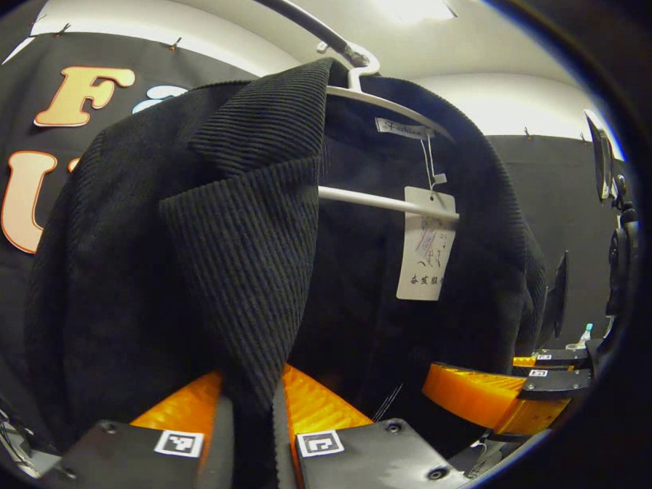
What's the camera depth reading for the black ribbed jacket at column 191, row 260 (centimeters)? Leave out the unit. 8.9
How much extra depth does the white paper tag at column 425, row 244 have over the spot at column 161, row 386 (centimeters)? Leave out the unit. 8.1
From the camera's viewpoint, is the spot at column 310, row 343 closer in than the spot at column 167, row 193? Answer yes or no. No
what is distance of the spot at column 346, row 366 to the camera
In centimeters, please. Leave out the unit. 17.1
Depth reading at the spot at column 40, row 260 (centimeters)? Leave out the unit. 7.6
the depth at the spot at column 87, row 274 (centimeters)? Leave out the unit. 8.8
